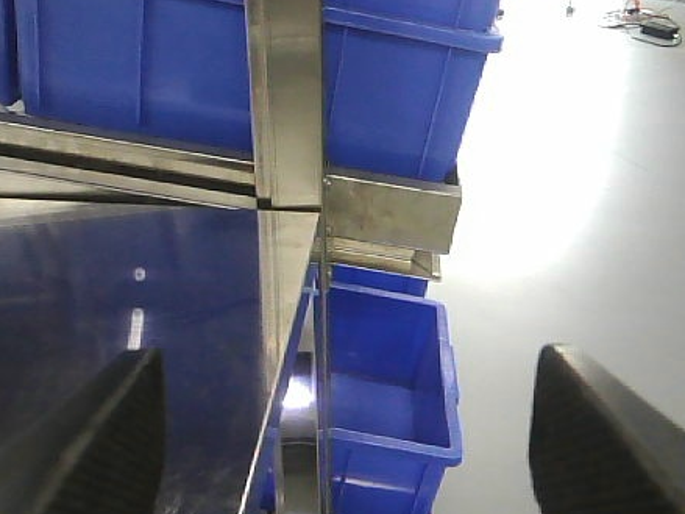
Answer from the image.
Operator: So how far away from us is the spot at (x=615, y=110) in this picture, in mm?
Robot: I'd estimate 3370 mm.
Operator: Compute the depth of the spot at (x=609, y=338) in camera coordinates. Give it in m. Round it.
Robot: Roughly 1.95 m.
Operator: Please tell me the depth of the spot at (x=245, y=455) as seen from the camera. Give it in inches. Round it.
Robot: Roughly 18 in.
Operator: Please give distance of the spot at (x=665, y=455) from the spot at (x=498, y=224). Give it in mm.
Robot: Just about 2430 mm.
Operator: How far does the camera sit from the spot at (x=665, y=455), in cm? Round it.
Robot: That's 9 cm.
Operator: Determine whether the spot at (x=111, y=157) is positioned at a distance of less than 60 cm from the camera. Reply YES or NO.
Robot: NO.
